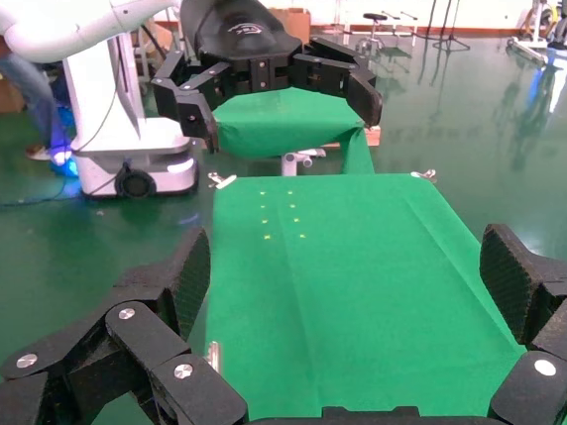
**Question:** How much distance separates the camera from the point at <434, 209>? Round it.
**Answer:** 99 cm

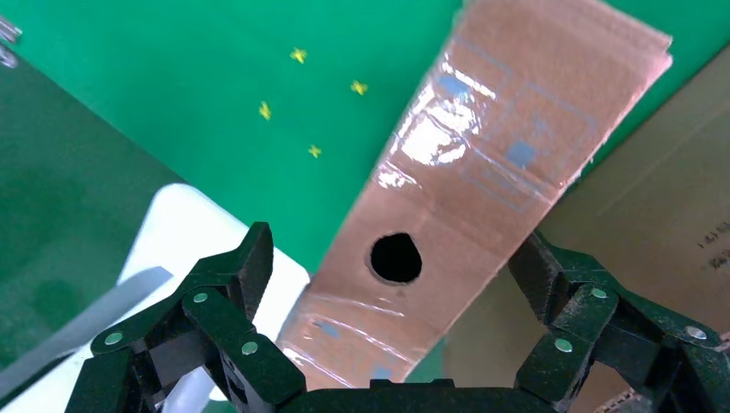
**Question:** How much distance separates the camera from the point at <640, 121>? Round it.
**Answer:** 28 cm

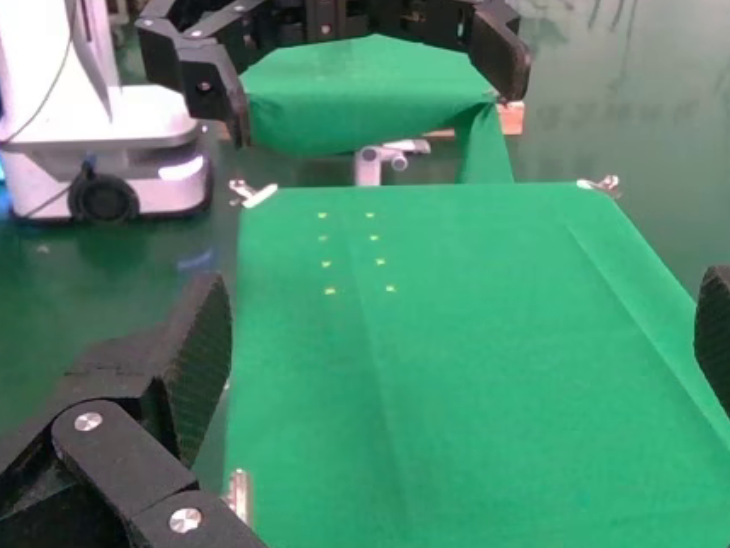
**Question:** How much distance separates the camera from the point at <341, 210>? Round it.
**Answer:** 108 cm

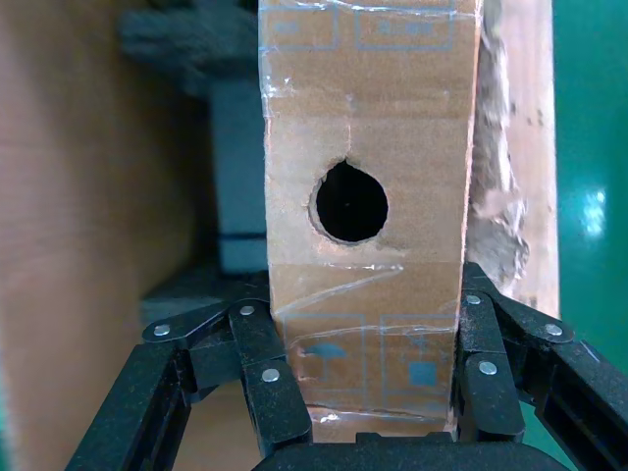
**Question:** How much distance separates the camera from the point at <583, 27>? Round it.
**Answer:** 35 cm

